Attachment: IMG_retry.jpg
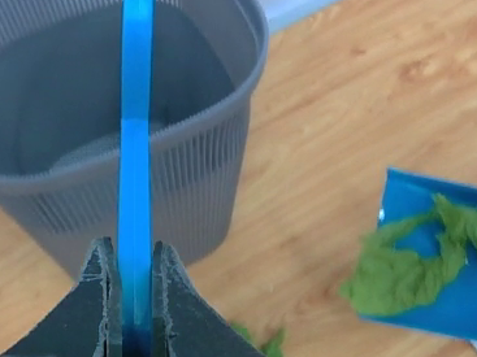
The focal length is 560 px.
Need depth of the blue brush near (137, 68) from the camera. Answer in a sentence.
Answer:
It's 13.3 cm away.
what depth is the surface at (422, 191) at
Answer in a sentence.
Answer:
The camera is 47.6 cm from the surface at (422, 191).
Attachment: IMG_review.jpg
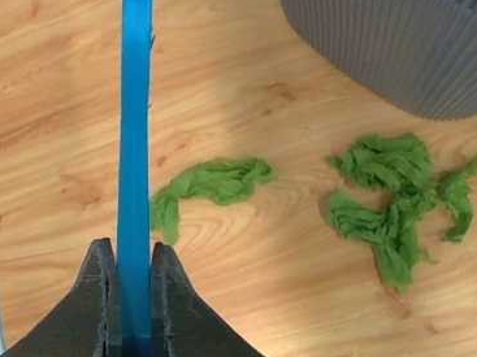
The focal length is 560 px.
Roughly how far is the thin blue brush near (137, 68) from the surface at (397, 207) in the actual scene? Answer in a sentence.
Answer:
The distance is about 33.2 cm.
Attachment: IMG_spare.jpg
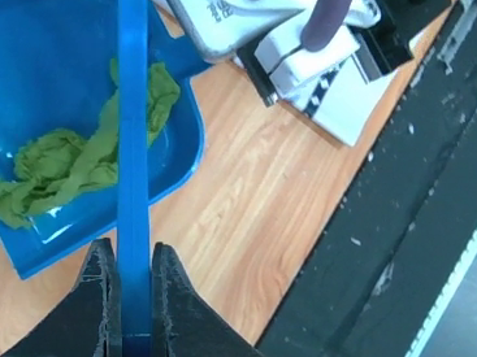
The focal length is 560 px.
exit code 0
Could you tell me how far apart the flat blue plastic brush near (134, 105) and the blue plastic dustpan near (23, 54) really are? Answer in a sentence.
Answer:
My estimate is 14.6 cm.
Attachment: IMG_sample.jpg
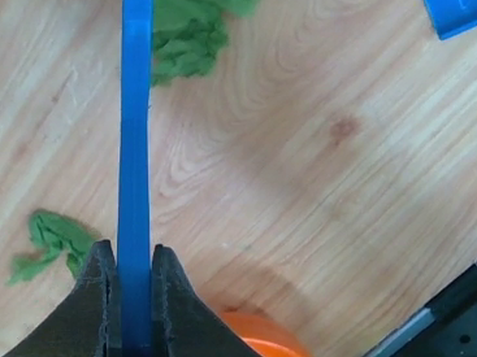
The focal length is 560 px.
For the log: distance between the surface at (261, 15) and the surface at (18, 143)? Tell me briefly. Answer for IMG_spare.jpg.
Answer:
Just about 14.3 cm.
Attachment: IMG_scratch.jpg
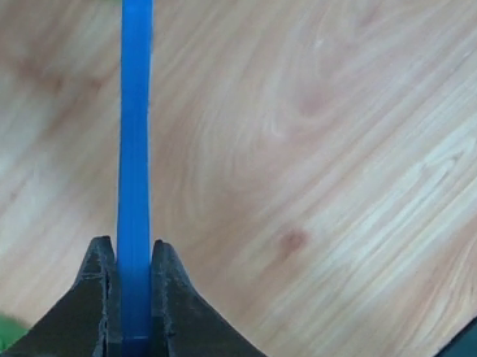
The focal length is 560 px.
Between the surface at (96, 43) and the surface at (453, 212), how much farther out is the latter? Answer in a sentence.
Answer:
The surface at (453, 212) sits 5.5 cm further back.
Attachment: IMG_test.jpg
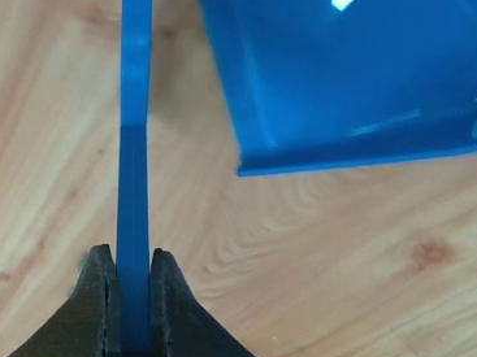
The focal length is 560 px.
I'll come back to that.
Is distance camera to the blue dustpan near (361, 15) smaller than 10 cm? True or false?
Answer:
false
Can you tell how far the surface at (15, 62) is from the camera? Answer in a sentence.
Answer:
I'd estimate 27.7 cm.
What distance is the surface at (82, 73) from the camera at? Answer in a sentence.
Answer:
The surface at (82, 73) sits about 26.4 cm away.
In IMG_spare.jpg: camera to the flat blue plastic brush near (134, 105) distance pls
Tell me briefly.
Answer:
Depth: 13.4 cm.
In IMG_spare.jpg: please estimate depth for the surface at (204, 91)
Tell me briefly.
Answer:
Roughly 44.6 cm.
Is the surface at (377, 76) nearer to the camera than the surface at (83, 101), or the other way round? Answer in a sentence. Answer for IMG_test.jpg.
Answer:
The surface at (377, 76) is closest.
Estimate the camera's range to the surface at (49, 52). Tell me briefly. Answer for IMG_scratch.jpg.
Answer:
28.4 cm, roughly.
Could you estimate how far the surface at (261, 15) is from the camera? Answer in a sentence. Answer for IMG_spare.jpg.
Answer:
That's 16.0 cm.
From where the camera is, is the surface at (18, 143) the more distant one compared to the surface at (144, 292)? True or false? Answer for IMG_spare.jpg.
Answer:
true
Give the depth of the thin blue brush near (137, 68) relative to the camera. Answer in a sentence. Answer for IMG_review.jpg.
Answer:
Its depth is about 13.6 cm.
